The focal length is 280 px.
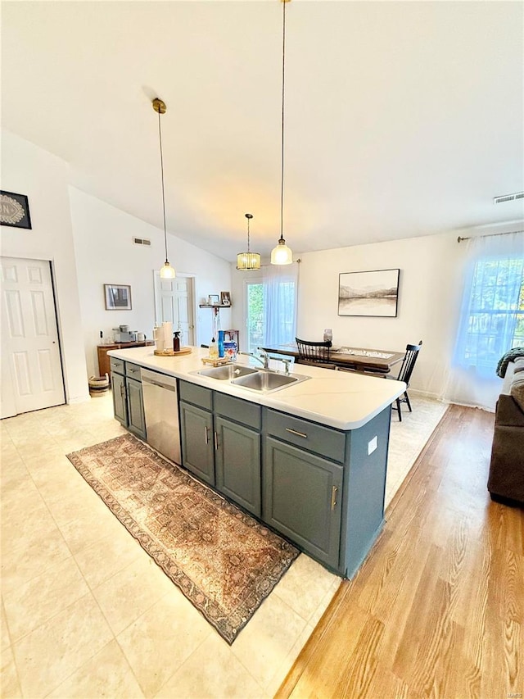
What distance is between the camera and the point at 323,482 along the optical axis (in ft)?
4.61

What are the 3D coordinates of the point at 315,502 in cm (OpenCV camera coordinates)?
(28, 80, 146)

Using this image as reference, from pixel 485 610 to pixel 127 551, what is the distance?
6.16 feet

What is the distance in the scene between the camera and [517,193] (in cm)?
281

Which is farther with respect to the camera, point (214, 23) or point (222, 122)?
point (222, 122)

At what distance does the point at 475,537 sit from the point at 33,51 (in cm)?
472

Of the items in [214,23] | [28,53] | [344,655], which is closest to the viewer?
[344,655]

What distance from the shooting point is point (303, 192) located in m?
3.40

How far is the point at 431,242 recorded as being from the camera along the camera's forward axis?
4.06m

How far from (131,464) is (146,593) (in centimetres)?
124

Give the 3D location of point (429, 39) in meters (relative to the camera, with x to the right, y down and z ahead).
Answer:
(0.97, -1.80, 1.63)

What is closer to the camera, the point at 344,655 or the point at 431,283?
the point at 344,655

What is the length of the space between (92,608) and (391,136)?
370 centimetres

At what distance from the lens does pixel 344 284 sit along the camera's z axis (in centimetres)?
491

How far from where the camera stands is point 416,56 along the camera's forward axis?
67.7 inches

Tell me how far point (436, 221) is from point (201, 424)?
3870 mm

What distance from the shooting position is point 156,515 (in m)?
1.90

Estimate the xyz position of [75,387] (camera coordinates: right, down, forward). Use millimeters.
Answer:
(-2651, 536, 3982)

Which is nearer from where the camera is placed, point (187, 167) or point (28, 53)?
point (28, 53)

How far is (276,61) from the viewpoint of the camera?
1916 millimetres

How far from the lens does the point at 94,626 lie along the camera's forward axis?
49.1 inches

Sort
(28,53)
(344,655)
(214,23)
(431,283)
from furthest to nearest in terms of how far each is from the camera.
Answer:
(431,283), (28,53), (214,23), (344,655)

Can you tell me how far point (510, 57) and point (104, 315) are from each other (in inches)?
212
